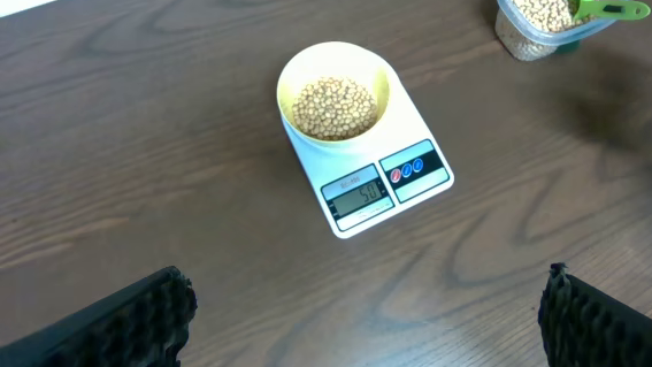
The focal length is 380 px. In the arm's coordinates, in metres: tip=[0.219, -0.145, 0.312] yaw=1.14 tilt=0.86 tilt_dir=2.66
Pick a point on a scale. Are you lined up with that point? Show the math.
Scale: at (380, 171)
Where the gripper would land if it went straight down: (353, 313)
Error right in the image ≈ 0.027 m
Error up in the image ≈ 0.149 m
Image right, in the arm's axes = (cos(yaw), sin(yaw)) = (cos(1.14), sin(1.14)) = (0.418, 0.909)
Image up, in the arm's axes = (-sin(yaw), cos(yaw)) = (-0.909, 0.418)
Move = error right · image right + error up · image up = 0.027 · (0.418, 0.909) + 0.149 · (-0.909, 0.418) = (-0.124, 0.087) m
Target = tip + move = (0.219, -0.145) + (-0.124, 0.087) = (0.095, -0.058) m
Length of the move = √((-0.124)² + 0.087²) = 0.151 m
Lined up (within 0.02 m)? 0.151 ≥ 0.02, so no
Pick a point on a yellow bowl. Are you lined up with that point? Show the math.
Yellow bowl: at (334, 59)
Where the gripper would land if it went straight down: (353, 313)
Error right in the image ≈ -0.028 m
Error up in the image ≈ 0.262 m
Image right, in the arm's axes = (cos(yaw), sin(yaw)) = (cos(1.14), sin(1.14)) = (0.418, 0.909)
Image up, in the arm's axes = (-sin(yaw), cos(yaw)) = (-0.909, 0.418)
Move = error right · image right + error up · image up = -0.028 · (0.418, 0.909) + 0.262 · (-0.909, 0.418) = (-0.250, 0.084) m
Target = tip + move = (0.219, -0.145) + (-0.250, 0.084) = (-0.031, -0.061) m
Length of the move = √((-0.250)² + 0.084²) = 0.264 m
Lined up (within 0.02 m)? 0.264 ≥ 0.02, so no
